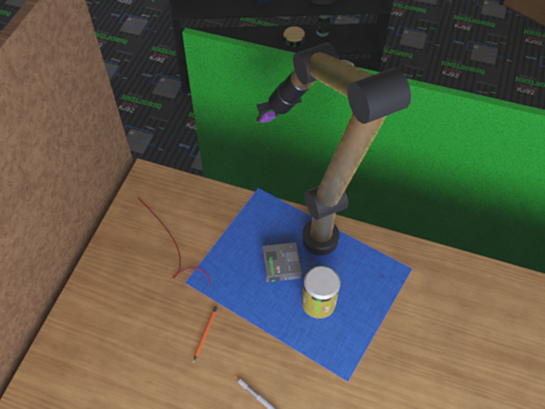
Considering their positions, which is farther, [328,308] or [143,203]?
[143,203]

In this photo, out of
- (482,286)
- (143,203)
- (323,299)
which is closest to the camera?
(323,299)

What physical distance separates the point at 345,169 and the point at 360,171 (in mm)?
825

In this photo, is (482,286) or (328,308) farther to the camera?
(482,286)

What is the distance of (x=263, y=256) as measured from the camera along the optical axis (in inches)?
55.95

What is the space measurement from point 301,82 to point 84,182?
0.547 meters

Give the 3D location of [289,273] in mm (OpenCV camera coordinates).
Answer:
(38, 154, 1376)

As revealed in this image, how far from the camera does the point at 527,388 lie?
4.184 feet

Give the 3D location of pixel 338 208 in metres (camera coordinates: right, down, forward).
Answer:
(0.137, 0.008, 1.296)

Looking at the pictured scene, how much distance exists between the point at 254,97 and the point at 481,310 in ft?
2.816

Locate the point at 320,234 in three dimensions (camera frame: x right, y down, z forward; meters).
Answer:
(0.107, 0.068, 1.387)

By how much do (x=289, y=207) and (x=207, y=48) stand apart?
0.525m

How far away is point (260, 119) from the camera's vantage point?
4.864 ft

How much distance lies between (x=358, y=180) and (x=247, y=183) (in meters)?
0.420

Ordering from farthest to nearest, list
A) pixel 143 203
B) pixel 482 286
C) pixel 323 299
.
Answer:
pixel 143 203 > pixel 482 286 > pixel 323 299

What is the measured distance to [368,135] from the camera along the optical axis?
992 mm

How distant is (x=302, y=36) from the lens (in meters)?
2.411

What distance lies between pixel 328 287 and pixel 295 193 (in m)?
0.892

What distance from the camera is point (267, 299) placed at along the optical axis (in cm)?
137.2

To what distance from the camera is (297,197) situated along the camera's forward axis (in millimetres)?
2153

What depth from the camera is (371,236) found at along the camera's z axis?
1.465 meters

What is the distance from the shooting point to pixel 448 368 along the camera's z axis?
4.247 feet
